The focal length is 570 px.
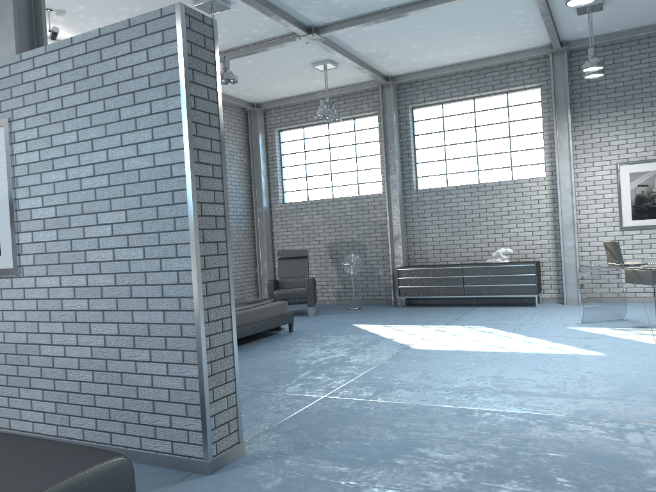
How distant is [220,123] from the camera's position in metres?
3.24

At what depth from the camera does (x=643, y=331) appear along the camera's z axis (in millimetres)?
6223

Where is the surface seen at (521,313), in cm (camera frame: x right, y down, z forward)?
(277, 97, 811)

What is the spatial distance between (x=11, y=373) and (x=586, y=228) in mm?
7977

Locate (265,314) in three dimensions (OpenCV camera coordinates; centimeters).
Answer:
(-79, 86, 718)

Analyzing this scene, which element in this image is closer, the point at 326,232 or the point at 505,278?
the point at 505,278

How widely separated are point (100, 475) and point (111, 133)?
6.09ft

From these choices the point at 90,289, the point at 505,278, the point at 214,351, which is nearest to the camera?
the point at 214,351

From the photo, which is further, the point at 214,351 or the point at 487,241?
the point at 487,241

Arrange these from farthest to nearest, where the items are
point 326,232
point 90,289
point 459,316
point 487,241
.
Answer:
1. point 326,232
2. point 487,241
3. point 459,316
4. point 90,289

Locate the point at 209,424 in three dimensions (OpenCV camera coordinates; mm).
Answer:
(-632, 949, 3021)

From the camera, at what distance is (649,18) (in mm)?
7840

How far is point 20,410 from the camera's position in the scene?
3.72 metres

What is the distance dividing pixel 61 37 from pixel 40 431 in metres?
5.50

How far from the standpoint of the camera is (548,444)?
3.14 meters

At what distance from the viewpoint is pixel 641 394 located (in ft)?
13.0

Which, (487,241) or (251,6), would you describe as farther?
(487,241)

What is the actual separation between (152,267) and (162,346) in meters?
0.44

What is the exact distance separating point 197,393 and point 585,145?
305 inches

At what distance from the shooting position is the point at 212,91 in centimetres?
320

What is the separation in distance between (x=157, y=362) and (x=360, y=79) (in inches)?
309

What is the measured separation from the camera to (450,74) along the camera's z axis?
9.67 meters

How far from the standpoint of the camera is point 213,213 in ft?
10.3
